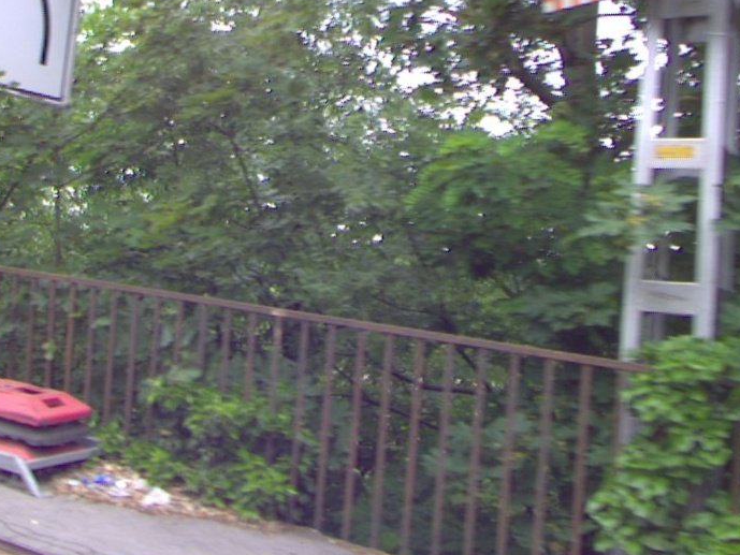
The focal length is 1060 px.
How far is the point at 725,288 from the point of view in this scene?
479cm

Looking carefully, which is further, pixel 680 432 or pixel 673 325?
pixel 673 325

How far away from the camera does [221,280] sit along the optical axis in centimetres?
718

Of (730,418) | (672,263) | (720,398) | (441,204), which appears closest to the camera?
(730,418)

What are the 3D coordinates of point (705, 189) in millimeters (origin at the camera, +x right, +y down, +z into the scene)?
(1334, -348, 4585)

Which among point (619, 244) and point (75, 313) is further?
point (75, 313)

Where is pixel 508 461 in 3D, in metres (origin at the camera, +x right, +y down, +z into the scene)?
(0.69, 0.91, 5.66)

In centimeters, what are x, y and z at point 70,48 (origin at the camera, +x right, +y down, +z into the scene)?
(-178, -131, 609)

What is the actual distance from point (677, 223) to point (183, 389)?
2349mm

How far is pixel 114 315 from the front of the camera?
5478 millimetres

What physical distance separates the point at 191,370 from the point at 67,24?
2.24m

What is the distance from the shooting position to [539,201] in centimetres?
555

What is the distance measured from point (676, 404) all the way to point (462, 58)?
292 centimetres

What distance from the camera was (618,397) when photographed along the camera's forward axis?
521 centimetres

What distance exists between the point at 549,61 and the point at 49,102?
391 centimetres

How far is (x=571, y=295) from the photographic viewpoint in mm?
5388

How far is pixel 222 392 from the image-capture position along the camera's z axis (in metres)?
5.24

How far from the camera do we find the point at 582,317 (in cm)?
517

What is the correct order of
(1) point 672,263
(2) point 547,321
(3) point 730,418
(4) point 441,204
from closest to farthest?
(3) point 730,418 → (1) point 672,263 → (2) point 547,321 → (4) point 441,204

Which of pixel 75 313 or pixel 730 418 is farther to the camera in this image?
pixel 75 313

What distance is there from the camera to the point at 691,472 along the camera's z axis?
4204 mm

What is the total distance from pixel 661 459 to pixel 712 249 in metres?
0.83

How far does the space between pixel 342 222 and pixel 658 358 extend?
3412mm
